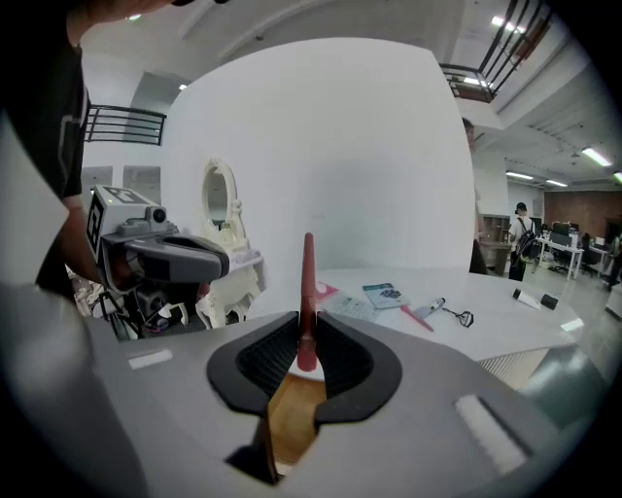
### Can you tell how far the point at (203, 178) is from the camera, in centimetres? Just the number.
113.4

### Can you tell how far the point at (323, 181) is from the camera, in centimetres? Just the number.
74.0

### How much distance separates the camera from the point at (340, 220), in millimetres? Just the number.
748

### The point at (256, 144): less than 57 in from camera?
Yes.

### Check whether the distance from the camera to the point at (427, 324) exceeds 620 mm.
No.

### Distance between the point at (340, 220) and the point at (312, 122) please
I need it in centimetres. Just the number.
58.6

